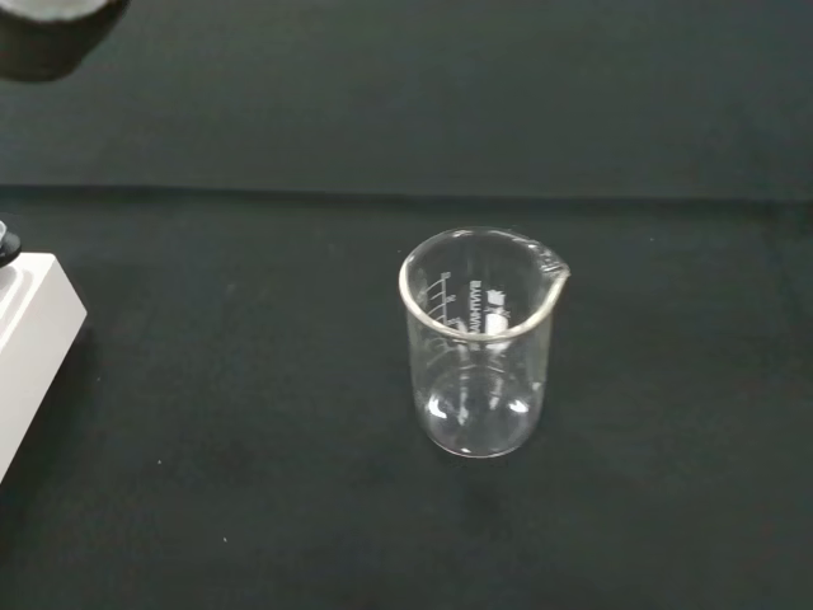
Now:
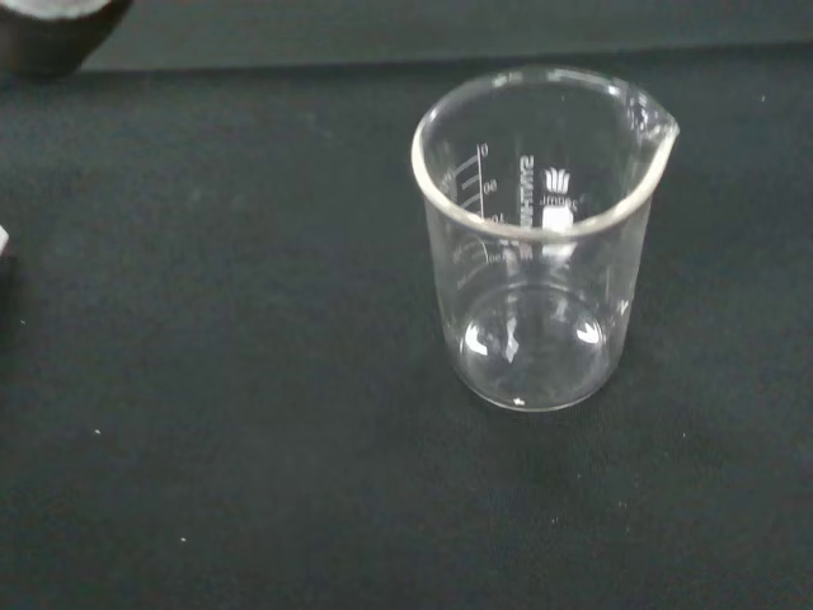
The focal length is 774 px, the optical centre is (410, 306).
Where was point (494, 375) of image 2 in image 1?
[449, 431]
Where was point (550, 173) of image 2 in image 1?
[491, 292]
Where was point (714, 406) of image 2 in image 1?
[600, 457]
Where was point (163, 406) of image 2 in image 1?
[207, 445]
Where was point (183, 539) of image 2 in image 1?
[223, 539]
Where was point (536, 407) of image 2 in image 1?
[478, 454]
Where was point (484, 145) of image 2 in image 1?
[447, 272]
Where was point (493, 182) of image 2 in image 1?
[453, 296]
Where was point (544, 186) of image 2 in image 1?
[487, 300]
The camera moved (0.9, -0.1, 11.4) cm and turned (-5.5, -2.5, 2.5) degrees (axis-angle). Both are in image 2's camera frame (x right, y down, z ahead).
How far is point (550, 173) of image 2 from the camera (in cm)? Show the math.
Same point in image 1: (491, 292)
Lens distortion: small
Corrected for the turn = (491, 292) rotated by (5.5, 2.5, -2.5) degrees = (524, 213)
Parallax in y = 213 − 173 = 40 px
Pixels from centre = 213 − 306 = -93 px
Depth = (focal length × move down − pixels from centre × move ahead) / parallax = (774 × (-0.1) − (-93) × 11.4) / 40 = (-77.4 − (-1060.2)) / 40 = 982.8 / 40 = 24.6 cm
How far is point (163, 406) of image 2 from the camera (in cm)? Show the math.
Same point in image 1: (207, 445)
Lens distortion: small
Corrected for the turn = (207, 445) rotated by (5.5, 2.5, -2.5) degrees = (250, 376)
Parallax in x = 250 − 163 = 87 px
Pixels from centre = 250 − 410 = -160 px
Depth = (focal length × move right − pixels from centre × move ahead) / parallax = (774 × 0.9 − (-160) × 11.4) / 87 = (696.6 − (-1824)) / 87 = 2520.6 / 87 = 29.0 cm
